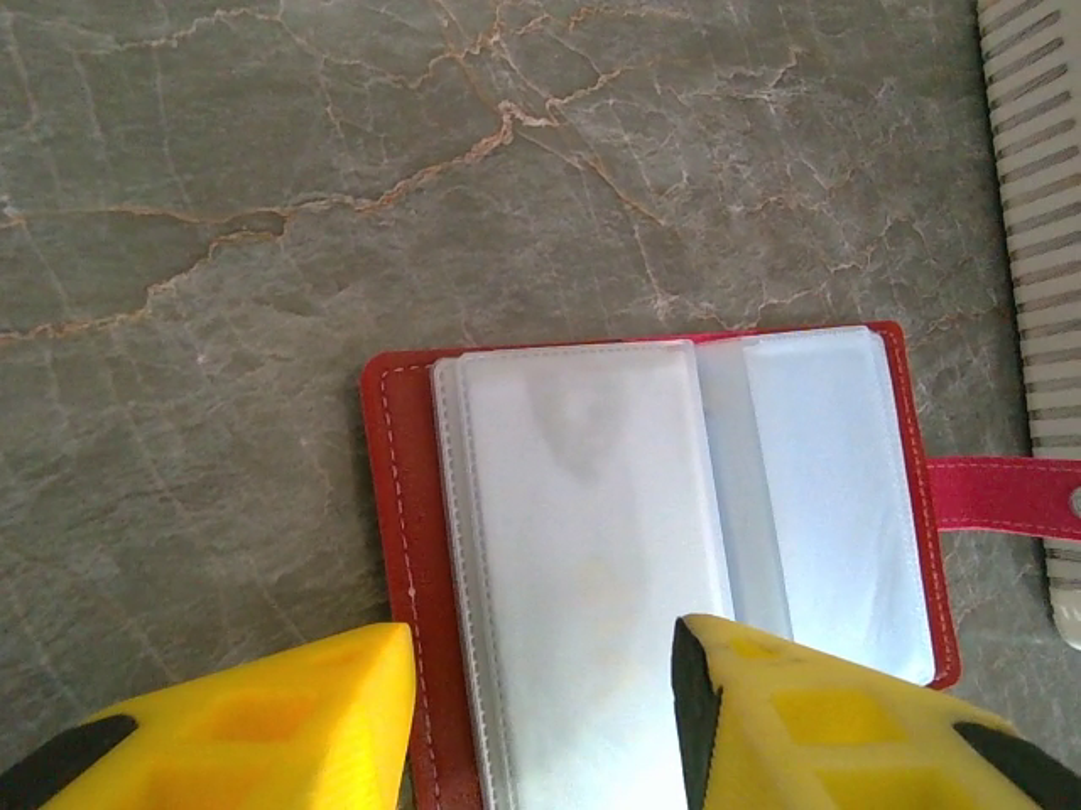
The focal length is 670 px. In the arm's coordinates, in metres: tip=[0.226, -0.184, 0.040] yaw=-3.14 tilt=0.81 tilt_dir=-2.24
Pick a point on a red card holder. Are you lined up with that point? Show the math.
Red card holder: pixel (397, 508)
Where the gripper would land, going straight down: (476, 631)
Error right in the picture ~ -0.012 m
Error up in the picture ~ 0.020 m
Picture right, in the arm's axes = (cos(yaw), sin(yaw)) = (cos(-3.14), sin(-3.14)) = (-1.000, -0.002)
Picture up, in the arm's axes = (-sin(yaw), cos(yaw)) = (0.002, -1.000)
Move = error right * picture right + error up * picture up = -0.012 * (-1.000, -0.002) + 0.020 * (0.002, -1.000) = (0.012, -0.020) m
Goal = tip + move = (0.226, -0.184) + (0.012, -0.020) = (0.238, -0.204) m
Distance to move = sqrt(0.012**2 + (-0.020)**2) = 0.023 m
Lined up (within 0.02 m)? 0.023 >= 0.02, so no
